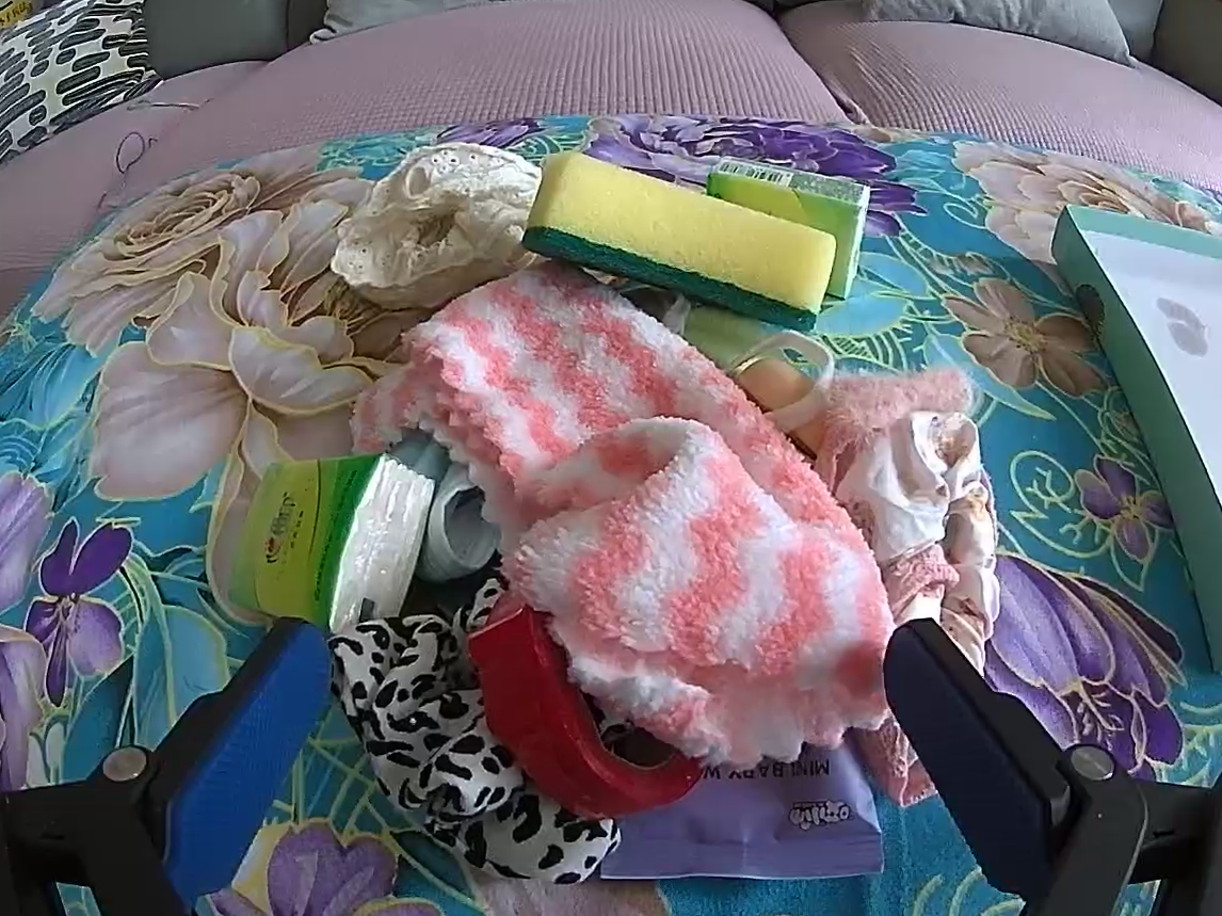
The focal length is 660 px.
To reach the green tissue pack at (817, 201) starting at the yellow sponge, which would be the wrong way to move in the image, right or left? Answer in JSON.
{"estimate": "left"}

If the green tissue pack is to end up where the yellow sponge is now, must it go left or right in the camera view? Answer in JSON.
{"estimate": "left"}

